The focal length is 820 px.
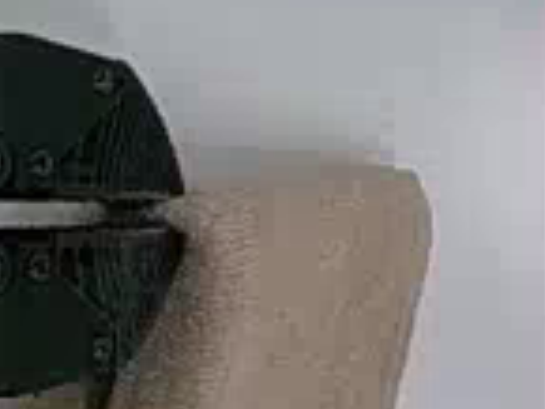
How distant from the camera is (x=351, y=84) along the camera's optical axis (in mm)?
344

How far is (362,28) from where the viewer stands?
343mm

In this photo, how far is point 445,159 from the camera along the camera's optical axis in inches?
15.40

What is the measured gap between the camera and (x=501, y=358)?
0.460 m

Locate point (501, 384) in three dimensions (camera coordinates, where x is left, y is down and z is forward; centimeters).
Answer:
(-13.4, 10.7, 46.4)

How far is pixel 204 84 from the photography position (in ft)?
0.980

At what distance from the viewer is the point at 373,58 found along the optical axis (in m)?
0.350

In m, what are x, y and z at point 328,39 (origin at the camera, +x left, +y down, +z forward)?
(-0.024, -0.067, 0.332)

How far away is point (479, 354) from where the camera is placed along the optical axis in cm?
43.9

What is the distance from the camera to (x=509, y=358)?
46.5cm

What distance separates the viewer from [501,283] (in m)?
0.448

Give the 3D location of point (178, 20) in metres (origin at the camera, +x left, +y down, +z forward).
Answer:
(0.030, -0.062, 0.288)
